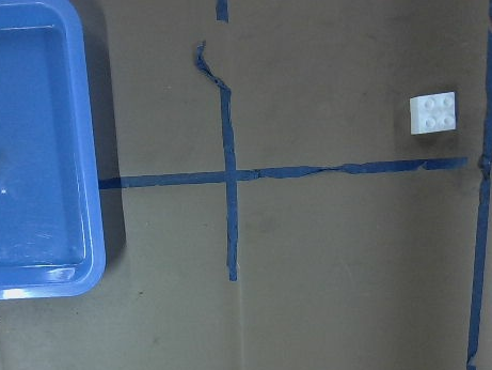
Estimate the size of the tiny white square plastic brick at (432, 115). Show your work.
Actual span ~ 3.1 cm
Edge pixels: (430, 95), (435, 131)
Span in pixels = sqrt((435 - 430)**2 + (131 - 95)**2) = 36 px
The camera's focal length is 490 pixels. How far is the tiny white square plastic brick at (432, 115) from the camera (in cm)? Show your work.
Depth = focal length * actual span / span in pixels = 490 * 3.1 / 36 = 42.2 cm
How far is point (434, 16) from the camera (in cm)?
43.0
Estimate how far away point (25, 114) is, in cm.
45.2
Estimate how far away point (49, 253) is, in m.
0.481
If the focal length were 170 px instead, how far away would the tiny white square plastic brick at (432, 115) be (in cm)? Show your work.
Depth = focal length * actual span / span in pixels = 170 * 3.1 / 36 = 14.6 cm
